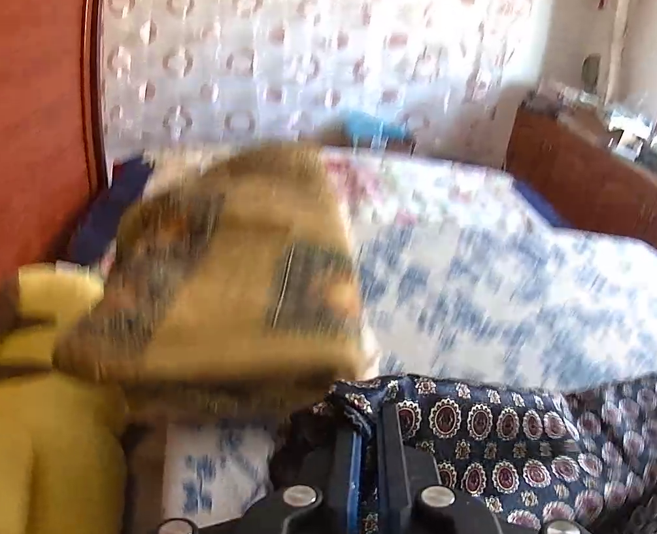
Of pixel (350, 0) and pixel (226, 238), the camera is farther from pixel (350, 0).
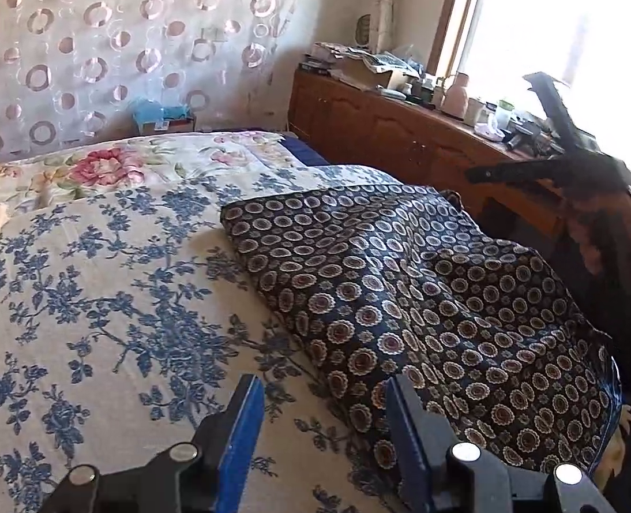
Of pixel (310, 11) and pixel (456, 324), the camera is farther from pixel (310, 11).
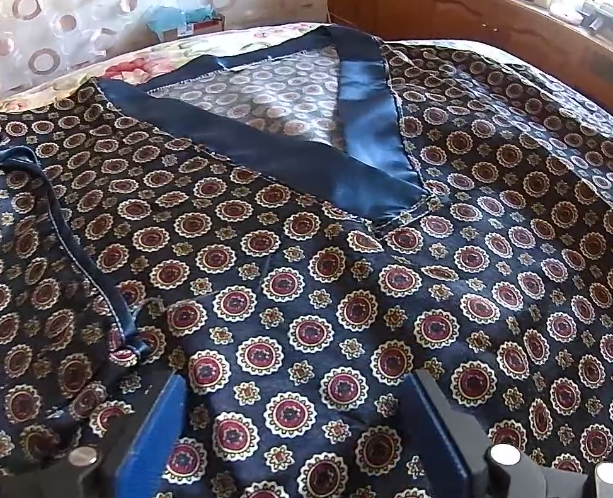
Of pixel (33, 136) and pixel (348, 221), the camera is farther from pixel (33, 136).
